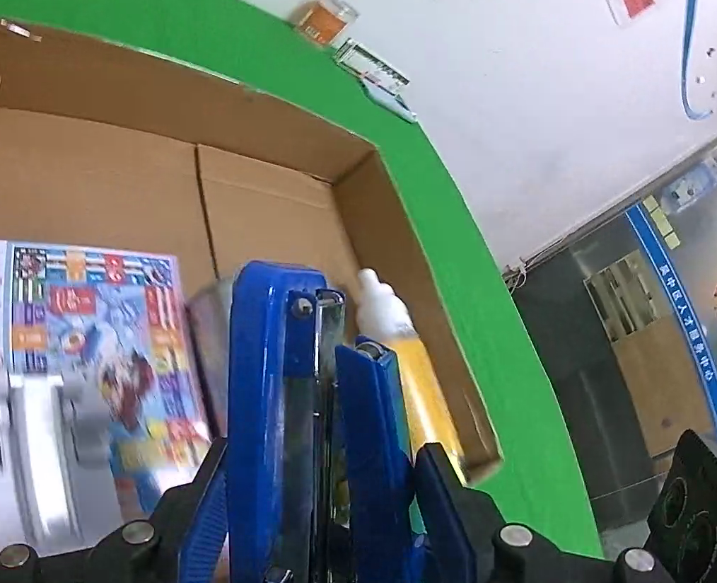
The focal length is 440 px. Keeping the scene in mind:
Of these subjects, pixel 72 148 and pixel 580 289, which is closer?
pixel 72 148

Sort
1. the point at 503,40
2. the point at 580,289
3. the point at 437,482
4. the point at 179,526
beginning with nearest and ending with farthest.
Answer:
the point at 179,526 < the point at 437,482 < the point at 503,40 < the point at 580,289

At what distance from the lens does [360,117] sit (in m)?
0.729

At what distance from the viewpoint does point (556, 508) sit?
0.536 m

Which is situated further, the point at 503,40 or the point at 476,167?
the point at 476,167

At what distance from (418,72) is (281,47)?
0.462m

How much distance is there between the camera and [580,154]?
5.270 feet

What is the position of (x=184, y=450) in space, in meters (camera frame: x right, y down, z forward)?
(-0.087, 0.079, 0.196)

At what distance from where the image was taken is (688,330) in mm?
1864

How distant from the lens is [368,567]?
4.00 inches

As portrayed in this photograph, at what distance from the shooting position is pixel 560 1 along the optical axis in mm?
872

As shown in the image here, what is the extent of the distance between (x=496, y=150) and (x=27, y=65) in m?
1.439

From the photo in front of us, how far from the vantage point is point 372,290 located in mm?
387

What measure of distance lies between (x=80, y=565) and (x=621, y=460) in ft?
8.839

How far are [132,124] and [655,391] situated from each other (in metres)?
2.554

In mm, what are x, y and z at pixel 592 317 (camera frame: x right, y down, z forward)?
(1368, 122, 2290)

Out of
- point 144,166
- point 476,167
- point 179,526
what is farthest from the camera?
point 476,167

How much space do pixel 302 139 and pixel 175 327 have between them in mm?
262

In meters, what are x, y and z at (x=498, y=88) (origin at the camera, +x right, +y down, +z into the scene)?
(0.419, -0.605, 1.146)

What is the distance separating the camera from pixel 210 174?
0.363 m

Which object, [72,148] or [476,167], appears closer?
[72,148]

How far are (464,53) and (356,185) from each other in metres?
0.779

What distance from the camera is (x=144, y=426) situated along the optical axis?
0.187 meters
